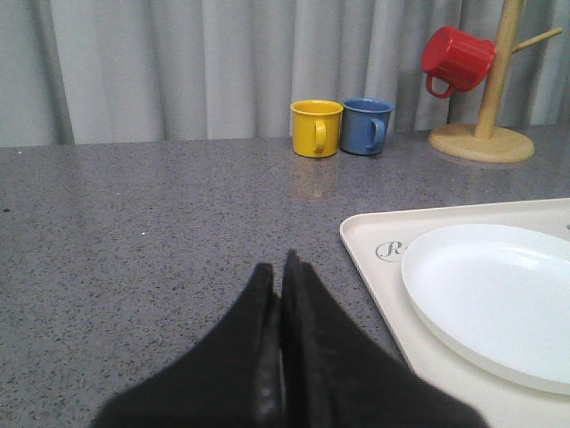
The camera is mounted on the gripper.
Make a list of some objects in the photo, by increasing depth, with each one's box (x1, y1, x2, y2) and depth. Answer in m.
1. white plate: [402, 224, 570, 395], 0.353 m
2. beige tray: [340, 198, 570, 428], 0.425 m
3. red mug: [421, 26, 495, 98], 0.585 m
4. yellow mug: [290, 100, 343, 158], 0.601 m
5. blue mug: [340, 97, 394, 155], 0.615 m
6. wooden mug tree: [429, 0, 562, 163], 0.668 m

